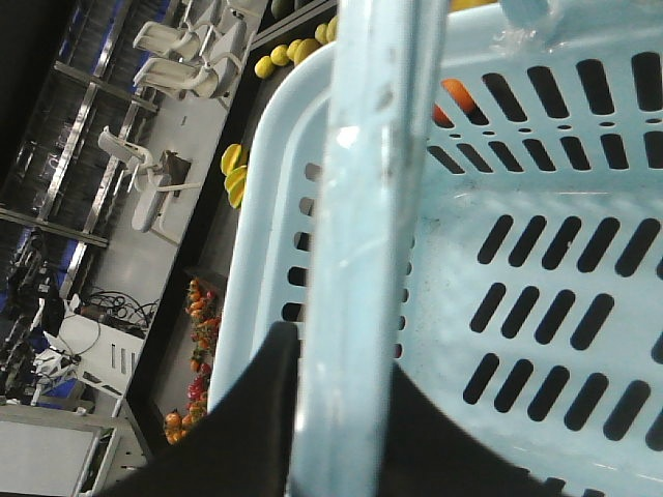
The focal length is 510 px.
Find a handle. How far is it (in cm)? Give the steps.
Pixel: (390, 40)
Opposite edges: (313, 242), (407, 253)
Size in the image = sqrt((407 - 313)^2 + (253 - 242)^2) = 95 px
True size ≈ 1.5 cm
Distance from the camera = focal length * true size / size in the image = 510 * 1.5 / 95 = 8.1 cm
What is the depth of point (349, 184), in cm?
8.0
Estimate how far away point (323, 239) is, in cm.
8.0
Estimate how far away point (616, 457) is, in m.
0.242
